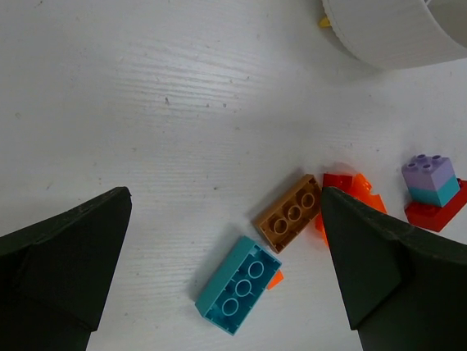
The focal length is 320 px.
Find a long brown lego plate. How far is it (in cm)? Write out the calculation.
Location: (291, 213)
Endpoints: (265, 238), (319, 187)
Span in pixels = √((319 - 265)² + (238 - 187)²) = 74 px
Physical span ≈ 6.2 cm
Depth = focal length × physical span / span in pixels = 320 × 6.2 / 74 = 26.8 cm
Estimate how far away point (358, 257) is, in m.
0.105
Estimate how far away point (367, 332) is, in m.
0.099
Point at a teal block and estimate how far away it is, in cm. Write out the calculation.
Location: (232, 291)
Endpoints: (212, 321), (262, 248)
Span in pixels = √((262 - 212)² + (321 - 248)²) = 88 px
Physical span ≈ 6.2 cm
Depth = focal length × physical span / span in pixels = 320 × 6.2 / 88 = 22.5 cm
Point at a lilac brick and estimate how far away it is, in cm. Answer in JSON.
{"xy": [425, 172], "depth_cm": 30.6}
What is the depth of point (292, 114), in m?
0.267
